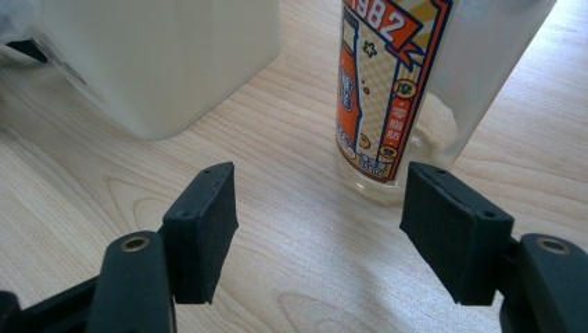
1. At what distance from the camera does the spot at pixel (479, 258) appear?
6.9 cm
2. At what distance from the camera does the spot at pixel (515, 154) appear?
16.8 cm
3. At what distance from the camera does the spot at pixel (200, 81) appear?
19.2 cm
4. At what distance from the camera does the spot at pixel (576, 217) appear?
14.6 cm
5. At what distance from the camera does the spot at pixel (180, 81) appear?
18.1 cm
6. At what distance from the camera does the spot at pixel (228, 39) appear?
19.1 cm
